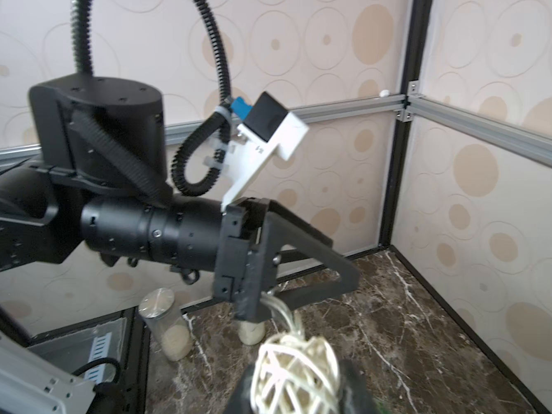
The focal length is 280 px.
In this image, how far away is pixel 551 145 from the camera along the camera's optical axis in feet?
1.260

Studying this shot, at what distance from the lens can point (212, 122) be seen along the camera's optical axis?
219mm

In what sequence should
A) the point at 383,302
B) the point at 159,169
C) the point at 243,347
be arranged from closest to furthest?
the point at 159,169 → the point at 243,347 → the point at 383,302

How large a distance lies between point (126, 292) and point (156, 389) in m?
0.255

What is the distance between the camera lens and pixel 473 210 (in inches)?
22.55

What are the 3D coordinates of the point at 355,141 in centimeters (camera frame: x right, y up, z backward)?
(21.0, 16.0, -71.7)

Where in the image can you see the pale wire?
(280, 312)

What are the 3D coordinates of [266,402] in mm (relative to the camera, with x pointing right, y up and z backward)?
(-2, -49, -72)

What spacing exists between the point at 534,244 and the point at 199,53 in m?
0.697

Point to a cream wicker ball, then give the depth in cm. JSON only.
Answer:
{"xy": [295, 395], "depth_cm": 6.9}

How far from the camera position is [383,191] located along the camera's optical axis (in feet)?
2.714

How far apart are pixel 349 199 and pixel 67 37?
679 mm

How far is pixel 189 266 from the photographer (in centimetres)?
22.6

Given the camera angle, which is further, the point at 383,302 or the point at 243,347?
the point at 383,302

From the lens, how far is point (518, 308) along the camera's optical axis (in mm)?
512

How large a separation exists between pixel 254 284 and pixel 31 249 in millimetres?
159

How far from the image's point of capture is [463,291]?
0.638 meters

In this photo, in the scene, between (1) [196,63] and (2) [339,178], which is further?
(2) [339,178]

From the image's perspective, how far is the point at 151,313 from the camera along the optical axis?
55.3 cm
